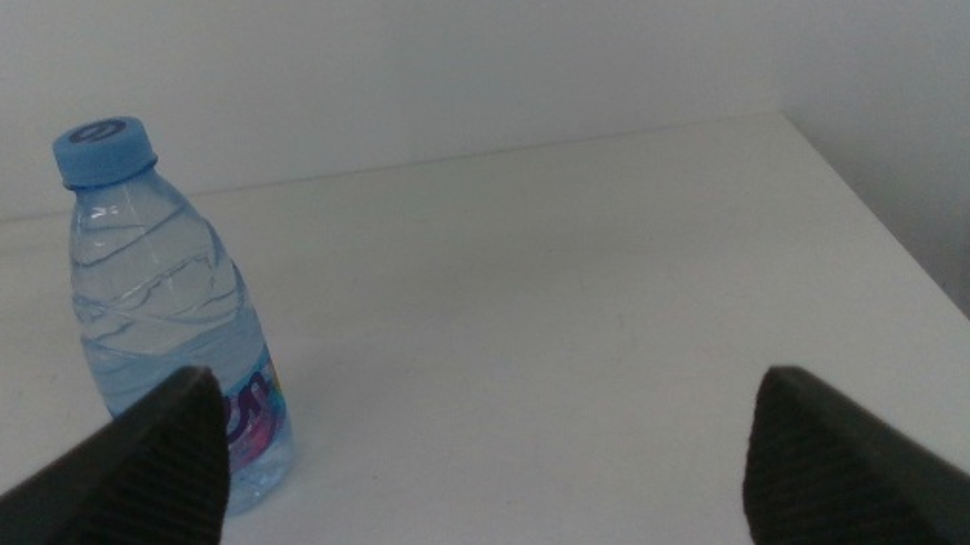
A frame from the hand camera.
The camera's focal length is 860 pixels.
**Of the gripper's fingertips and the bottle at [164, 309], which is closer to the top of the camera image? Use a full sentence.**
The bottle at [164, 309] is nearer the top of the camera image than the gripper's fingertips.

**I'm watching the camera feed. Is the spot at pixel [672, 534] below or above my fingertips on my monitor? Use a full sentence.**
The spot at pixel [672, 534] appears below the fingertips in the photo.

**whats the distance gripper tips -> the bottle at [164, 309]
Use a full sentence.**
The Euclidean distance from the gripper fingertips to the bottle at [164, 309] is 221 millimetres.

